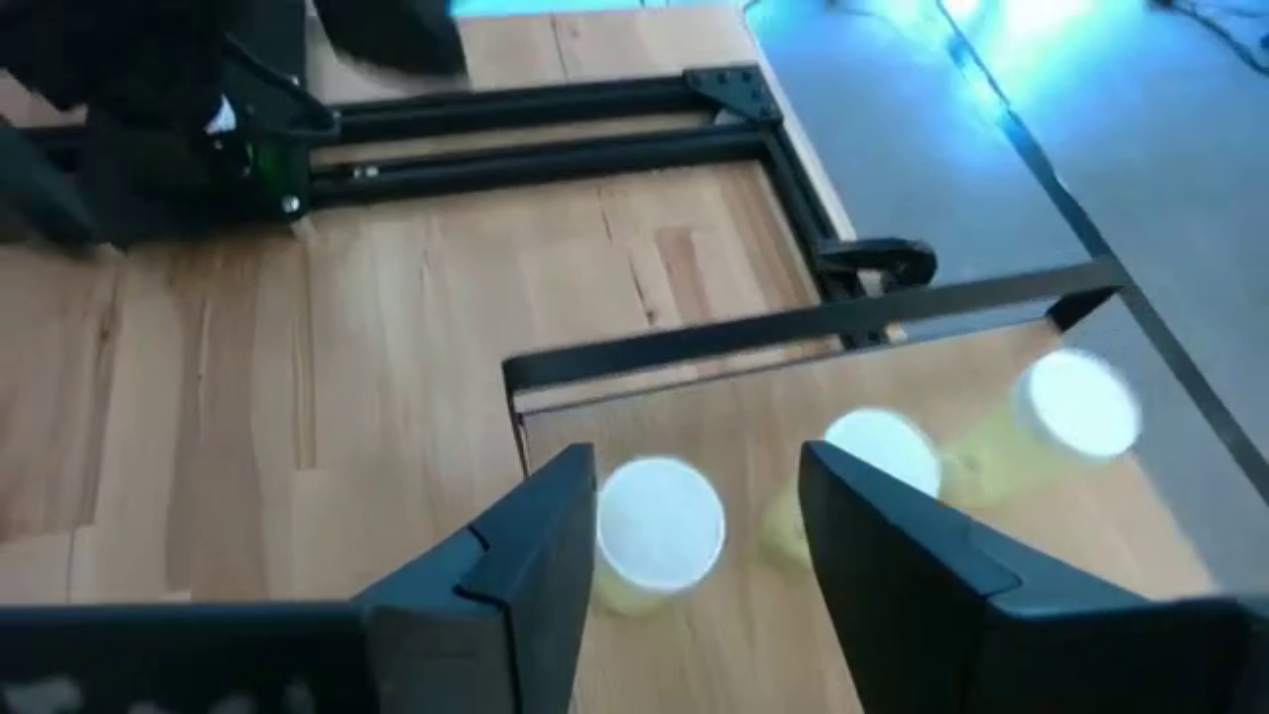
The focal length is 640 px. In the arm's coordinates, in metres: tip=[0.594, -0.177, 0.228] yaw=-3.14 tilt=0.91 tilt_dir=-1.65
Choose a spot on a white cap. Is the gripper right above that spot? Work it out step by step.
White cap: pixel (659, 522)
Going straight down, the gripper lands at: (689, 511)
Offset right in the image ~ -0.006 m
Offset up in the image ~ -0.003 m
Image right, in the arm's axes = (cos(yaw), sin(yaw)) = (cos(-3.14), sin(-3.14)) = (-1.000, -0.002)
Image up, in the arm's axes = (-sin(yaw), cos(yaw)) = (0.002, -1.000)
Move = offset right * image right + offset up * image up = -0.006 * (-1.000, -0.002) + (-0.003) * (0.002, -1.000) = (0.006, 0.003) m
Goal = tip + move = (0.594, -0.177) + (0.006, 0.003) = (0.600, -0.174) m
Length of the move = sqrt(0.006**2 + 0.003**2) = 0.007 m
Lined up (within 0.02 m)? 0.007 < 0.02, so yes
